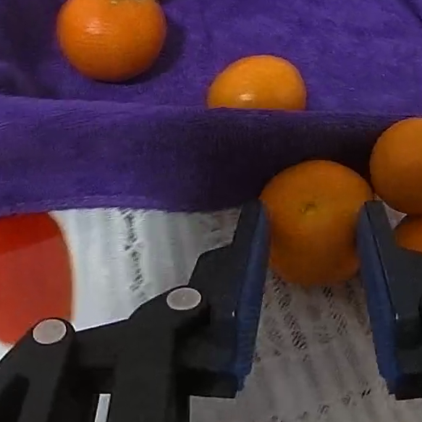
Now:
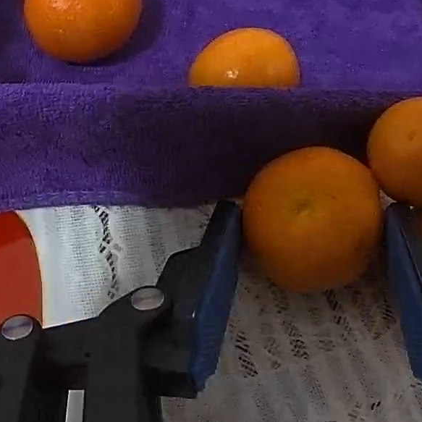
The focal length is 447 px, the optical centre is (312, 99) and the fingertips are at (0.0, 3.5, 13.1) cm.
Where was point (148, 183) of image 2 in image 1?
[170, 190]
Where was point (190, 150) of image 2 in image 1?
[209, 162]
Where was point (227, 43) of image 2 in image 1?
[242, 67]
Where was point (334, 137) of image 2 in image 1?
[337, 154]
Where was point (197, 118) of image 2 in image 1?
[215, 135]
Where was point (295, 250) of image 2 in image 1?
[299, 251]
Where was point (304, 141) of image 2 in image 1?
[309, 156]
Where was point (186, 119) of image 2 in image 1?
[205, 136]
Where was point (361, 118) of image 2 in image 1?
[363, 138]
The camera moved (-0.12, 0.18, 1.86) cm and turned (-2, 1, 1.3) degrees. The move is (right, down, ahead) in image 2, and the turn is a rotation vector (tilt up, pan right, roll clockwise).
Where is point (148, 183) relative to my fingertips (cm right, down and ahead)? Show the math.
Same point in image 1: (170, 190)
Lens distortion: too large to triangulate
Depth by eye ≈ 11.9 cm
Right of the camera ≈ -4.7 cm
Down from the camera ≈ 2.4 cm
Offset = (right, down, depth) - fingertips = (-4.7, 2.4, 11.9) - (0.0, 3.5, 13.1) = (-4.7, -1.1, -1.2) cm
Between the fingers? maybe
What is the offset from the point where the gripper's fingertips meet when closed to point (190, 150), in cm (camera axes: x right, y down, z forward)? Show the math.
Same point in image 1: (209, 162)
Lens distortion: small
With the camera's turn undone = (209, 162) rotated by (2, -1, -1.3) degrees = (203, 149)
Shift in x = 203 - 190 = 13 px
Pixels from centre = 203 - 312 = -109 px
Depth = (focal length * move right - pixels from centre * move ahead) / shift = (447 * (-0.12) - (-109) * 1.86) / 13 = (-53.64 - (-202.74)) / 13 = 149.1 / 13 = 11.5 cm
Right of the camera = (x - centre x) * depth / focal length = (190 - 312) * 11.5 / 447 = -3.1 cm
Down from the camera = (y - centre y) * depth / focal length = (150 - 99) * 11.5 / 447 = 1.3 cm
Offset = (right, down, depth) - fingertips = (-3.1, 1.3, 11.5) - (0.0, 3.5, 13.1) = (-3.1, -2.2, -1.6) cm
Between the fingers? no
